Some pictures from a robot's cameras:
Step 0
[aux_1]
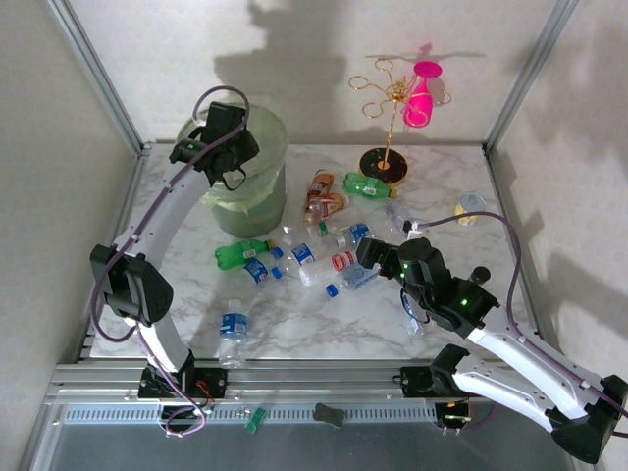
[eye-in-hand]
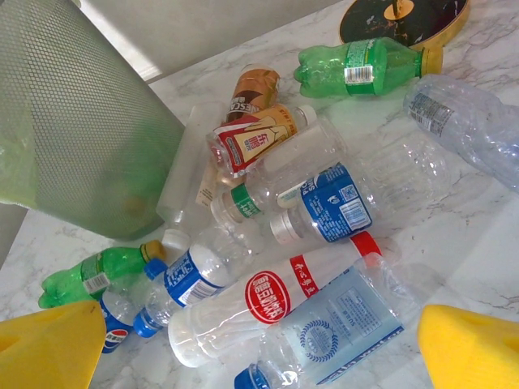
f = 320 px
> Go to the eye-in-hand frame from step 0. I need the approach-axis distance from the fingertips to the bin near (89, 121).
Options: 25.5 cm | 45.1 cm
25.5 cm
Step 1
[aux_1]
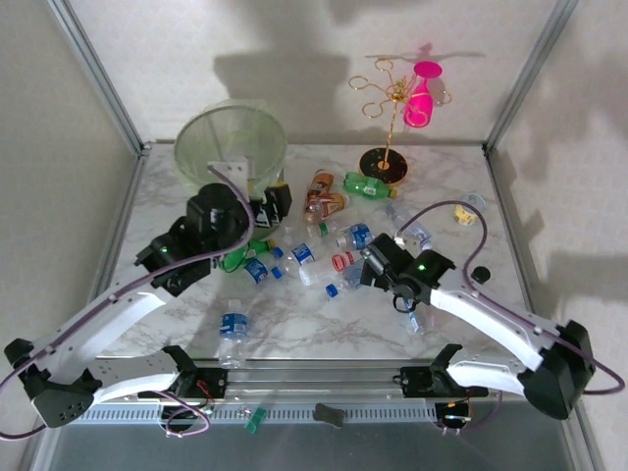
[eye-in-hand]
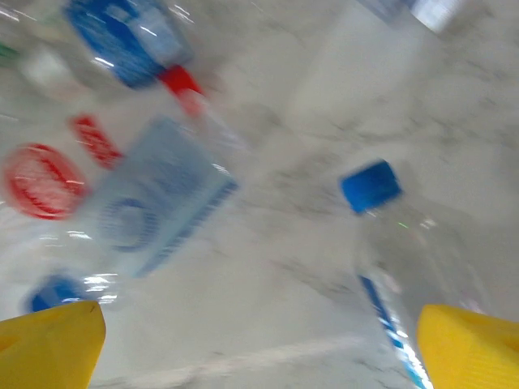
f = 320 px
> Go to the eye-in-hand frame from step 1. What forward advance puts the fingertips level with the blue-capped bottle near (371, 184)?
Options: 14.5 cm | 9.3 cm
9.3 cm
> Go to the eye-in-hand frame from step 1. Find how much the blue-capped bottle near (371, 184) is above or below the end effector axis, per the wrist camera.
Up: 0.5 cm
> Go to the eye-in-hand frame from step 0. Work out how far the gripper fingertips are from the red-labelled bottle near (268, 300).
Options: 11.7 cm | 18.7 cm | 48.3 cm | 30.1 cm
18.7 cm
